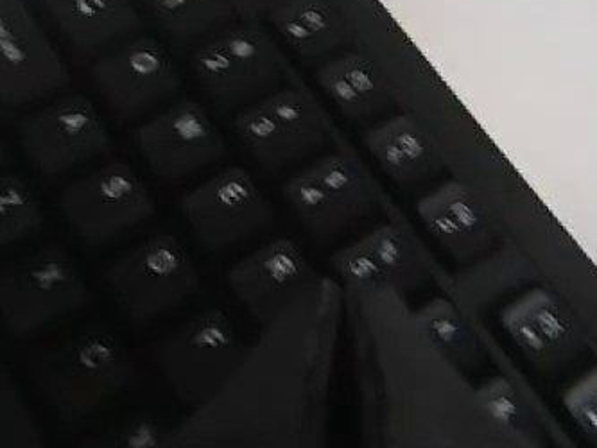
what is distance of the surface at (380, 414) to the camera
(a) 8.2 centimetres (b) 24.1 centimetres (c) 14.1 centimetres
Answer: a
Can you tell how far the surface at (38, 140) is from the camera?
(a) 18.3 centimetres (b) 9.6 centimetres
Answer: a
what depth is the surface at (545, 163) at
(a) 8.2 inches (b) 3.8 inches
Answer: a
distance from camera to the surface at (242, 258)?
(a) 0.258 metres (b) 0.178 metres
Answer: b
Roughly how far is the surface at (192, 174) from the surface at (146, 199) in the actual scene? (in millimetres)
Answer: 11 millimetres
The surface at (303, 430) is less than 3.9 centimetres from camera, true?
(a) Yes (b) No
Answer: b
